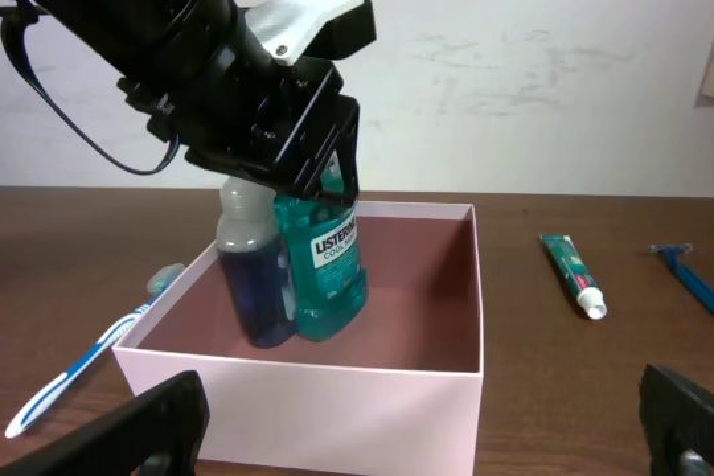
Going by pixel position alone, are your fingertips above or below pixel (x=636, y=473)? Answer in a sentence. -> The fingertips appear above pixel (x=636, y=473) in the picture.
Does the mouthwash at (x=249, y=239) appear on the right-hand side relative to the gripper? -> no
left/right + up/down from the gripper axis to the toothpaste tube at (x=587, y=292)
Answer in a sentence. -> Shift 6.1 inches right and 5.2 inches down.
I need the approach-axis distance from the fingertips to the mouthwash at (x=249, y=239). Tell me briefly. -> Still 8.1 inches.
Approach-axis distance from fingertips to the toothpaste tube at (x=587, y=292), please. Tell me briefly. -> Something like 10.0 inches.
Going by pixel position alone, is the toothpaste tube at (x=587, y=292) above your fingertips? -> Yes.
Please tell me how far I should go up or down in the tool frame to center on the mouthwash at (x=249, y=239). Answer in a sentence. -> You'd move 2.3 inches down.
